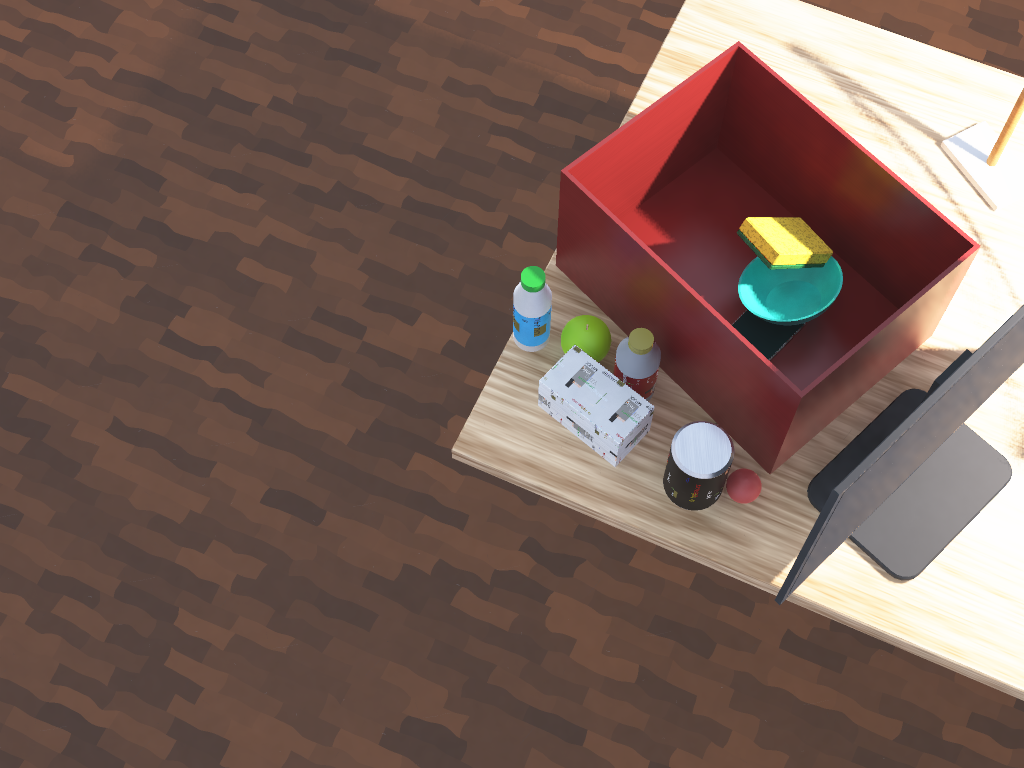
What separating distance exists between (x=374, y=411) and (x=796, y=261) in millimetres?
1188

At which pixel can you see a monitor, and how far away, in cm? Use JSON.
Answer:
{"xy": [932, 488], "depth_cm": 179.0}

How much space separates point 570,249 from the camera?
187.0 centimetres

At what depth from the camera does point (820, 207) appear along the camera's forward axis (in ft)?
6.261

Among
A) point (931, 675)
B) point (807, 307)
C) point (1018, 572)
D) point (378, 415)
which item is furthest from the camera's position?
point (378, 415)

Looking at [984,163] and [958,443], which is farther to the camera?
[984,163]

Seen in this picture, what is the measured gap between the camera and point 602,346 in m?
1.835

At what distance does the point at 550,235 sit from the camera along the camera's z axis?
9.821ft

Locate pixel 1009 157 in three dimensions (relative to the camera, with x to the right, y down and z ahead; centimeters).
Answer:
(68.4, -31.1, 200.2)

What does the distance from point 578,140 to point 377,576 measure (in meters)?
1.046

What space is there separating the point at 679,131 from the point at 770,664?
1113 mm

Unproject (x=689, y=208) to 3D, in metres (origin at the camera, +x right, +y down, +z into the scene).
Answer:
(0.241, -0.238, 1.979)

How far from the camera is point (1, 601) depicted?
2.646m

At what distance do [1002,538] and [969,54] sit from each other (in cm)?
174.5

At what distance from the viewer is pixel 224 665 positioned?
2.594 meters

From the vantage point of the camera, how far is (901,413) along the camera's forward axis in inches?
72.26

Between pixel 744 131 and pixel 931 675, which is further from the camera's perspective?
pixel 931 675

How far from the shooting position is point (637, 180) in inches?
75.32

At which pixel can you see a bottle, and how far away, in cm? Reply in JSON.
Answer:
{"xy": [638, 362], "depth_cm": 175.9}
